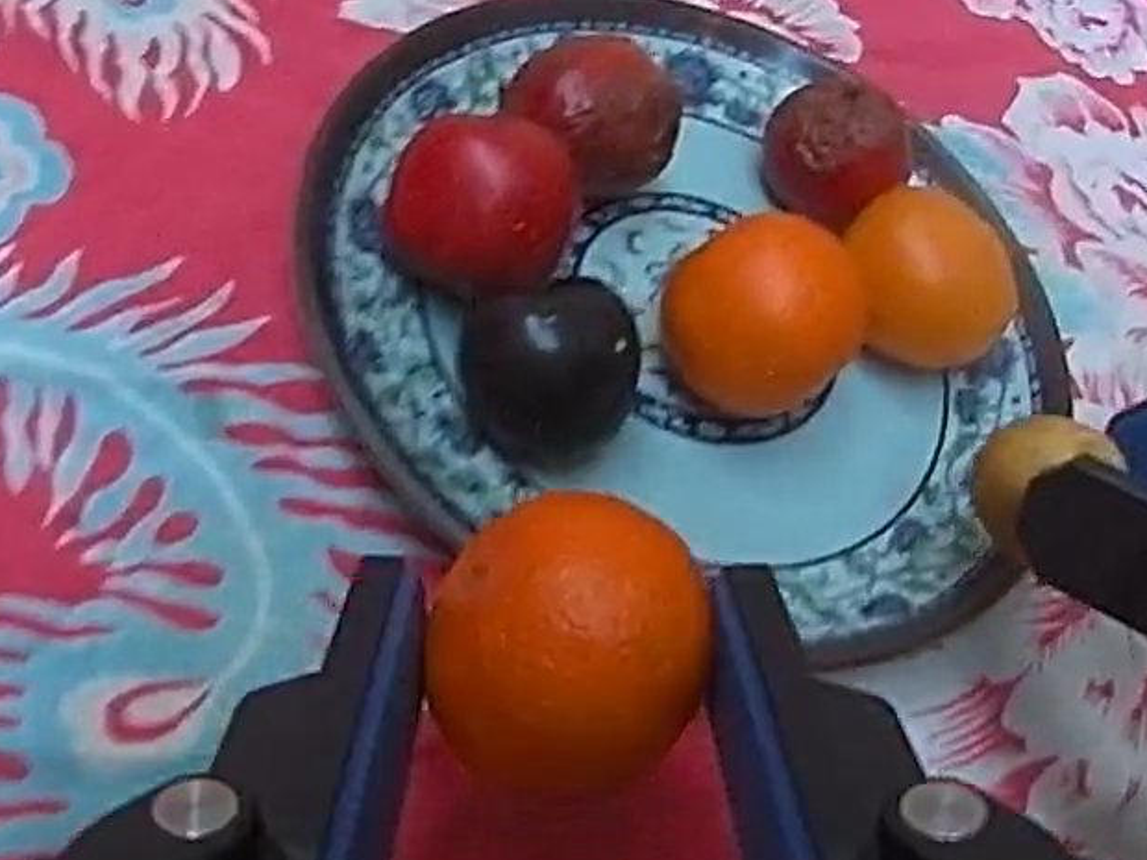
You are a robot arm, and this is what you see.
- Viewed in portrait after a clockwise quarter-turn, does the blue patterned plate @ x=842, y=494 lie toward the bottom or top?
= bottom
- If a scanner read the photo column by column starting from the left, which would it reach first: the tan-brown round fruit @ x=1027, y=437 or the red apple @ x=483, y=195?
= the red apple
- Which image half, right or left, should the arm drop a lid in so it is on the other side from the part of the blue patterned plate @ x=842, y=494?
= left
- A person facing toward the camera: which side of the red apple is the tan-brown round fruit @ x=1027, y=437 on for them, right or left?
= left
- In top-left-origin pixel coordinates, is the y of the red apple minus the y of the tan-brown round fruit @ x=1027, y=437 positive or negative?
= negative
